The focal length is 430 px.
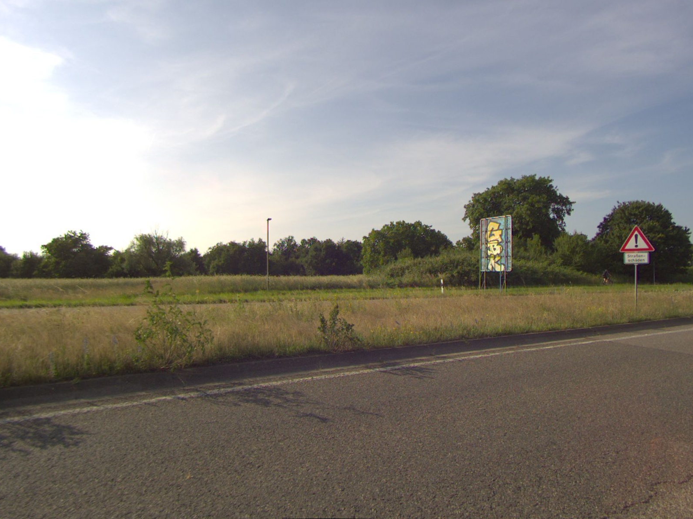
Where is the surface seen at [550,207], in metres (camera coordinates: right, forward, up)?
(33.38, 71.45, 8.20)

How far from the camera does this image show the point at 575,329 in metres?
9.50

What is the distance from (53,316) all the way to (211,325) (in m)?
2.20

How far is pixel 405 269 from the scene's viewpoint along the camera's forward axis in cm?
4138

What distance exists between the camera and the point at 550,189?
6967 centimetres

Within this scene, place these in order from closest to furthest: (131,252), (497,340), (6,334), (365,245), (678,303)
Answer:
(6,334), (497,340), (678,303), (131,252), (365,245)

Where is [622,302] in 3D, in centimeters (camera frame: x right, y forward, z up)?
(795, 1264, -119)

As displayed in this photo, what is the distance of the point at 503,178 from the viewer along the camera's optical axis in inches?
2698

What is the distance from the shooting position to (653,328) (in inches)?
399

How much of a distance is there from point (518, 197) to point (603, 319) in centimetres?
6173

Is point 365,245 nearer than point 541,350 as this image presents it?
No

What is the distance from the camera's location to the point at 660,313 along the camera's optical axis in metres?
11.8

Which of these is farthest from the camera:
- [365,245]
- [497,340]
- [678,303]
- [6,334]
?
[365,245]

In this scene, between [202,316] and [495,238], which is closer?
[202,316]

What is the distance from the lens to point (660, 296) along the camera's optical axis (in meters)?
13.9

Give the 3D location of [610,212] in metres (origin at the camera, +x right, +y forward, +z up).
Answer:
(36.33, 60.39, 6.29)

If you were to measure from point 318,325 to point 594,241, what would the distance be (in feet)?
198

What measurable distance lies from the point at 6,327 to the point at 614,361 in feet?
28.7

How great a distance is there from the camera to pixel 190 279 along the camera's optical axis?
28455 mm

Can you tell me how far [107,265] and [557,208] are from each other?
76745 mm

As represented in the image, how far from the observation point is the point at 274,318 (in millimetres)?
7225

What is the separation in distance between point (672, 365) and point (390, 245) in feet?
230

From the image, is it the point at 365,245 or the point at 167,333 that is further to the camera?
the point at 365,245
